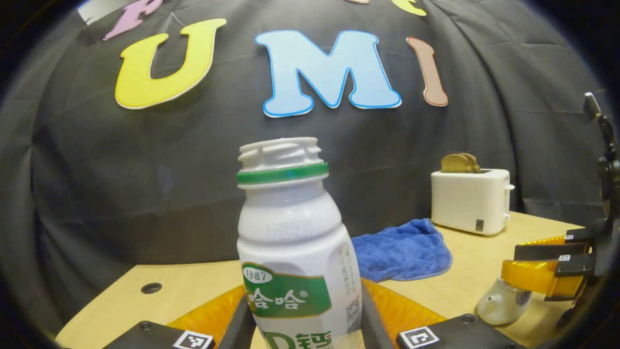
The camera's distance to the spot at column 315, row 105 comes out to 36.5cm.
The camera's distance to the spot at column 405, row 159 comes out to 40.0cm.
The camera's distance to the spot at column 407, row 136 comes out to 39.6cm.
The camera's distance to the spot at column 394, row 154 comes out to 39.9cm.
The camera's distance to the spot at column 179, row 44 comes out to 30.9cm.
